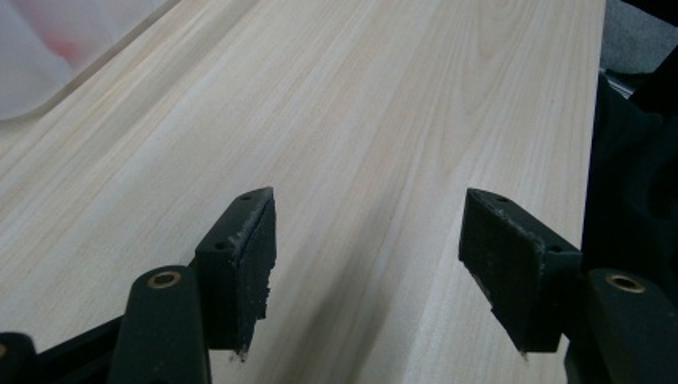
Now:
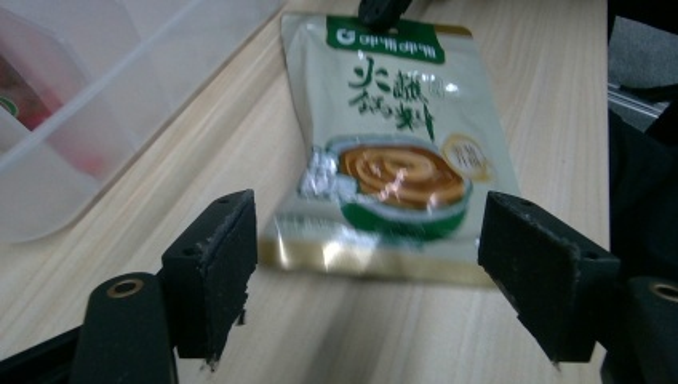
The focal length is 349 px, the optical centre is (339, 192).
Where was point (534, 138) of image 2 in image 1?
[527, 77]
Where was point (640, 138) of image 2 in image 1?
[623, 101]
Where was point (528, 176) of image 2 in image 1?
[517, 112]
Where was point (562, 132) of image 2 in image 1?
[553, 73]
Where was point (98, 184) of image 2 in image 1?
[71, 71]
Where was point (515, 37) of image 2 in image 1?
out of view
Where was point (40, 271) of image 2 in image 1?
[6, 156]
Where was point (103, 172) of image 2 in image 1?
[76, 57]
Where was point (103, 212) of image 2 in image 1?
[76, 104]
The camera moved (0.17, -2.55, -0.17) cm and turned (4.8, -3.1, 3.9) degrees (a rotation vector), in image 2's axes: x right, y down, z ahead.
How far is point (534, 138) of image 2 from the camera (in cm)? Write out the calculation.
Match in image 1: (527, 77)
Lens distortion: small
Without the rotation = (527, 77) rotated by (-4.8, 3.1, -3.9) degrees = (539, 93)
Disparity in y = 93 - 138 = -45 px
Pixels from centre = 93 - 192 = -99 px
Depth = (focal length * move down - pixels from centre * move ahead) / disparity = (349 * (-2.55) - (-99) * (-0.17)) / (-45) = (-889.95 - 16.83) / (-45) = -906.78 / (-45) = 20.2 cm
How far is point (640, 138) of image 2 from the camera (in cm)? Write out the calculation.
Match in image 1: (623, 101)
Lens distortion: small
Without the rotation = (623, 101) rotated by (-4.8, 3.1, -3.9) degrees = (643, 108)
Disparity in y = 108 - 138 = -30 px
Pixels from centre = 108 - 192 = -84 px
Depth = (focal length * move down - pixels from centre * move ahead) / disparity = (349 * (-2.55) - (-84) * (-0.17)) / (-30) = (-889.95 - 14.28) / (-30) = -904.23 / (-30) = 30.1 cm
